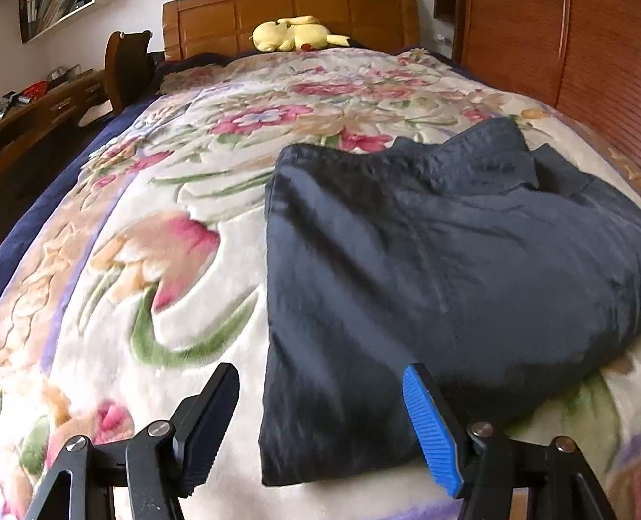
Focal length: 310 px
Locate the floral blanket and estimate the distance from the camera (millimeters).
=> (140, 268), 258mm
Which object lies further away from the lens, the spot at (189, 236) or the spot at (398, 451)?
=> The spot at (189, 236)
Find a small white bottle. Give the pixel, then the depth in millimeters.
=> Can't see any small white bottle
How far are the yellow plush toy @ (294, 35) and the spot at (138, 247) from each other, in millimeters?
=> Approximately 1426mm
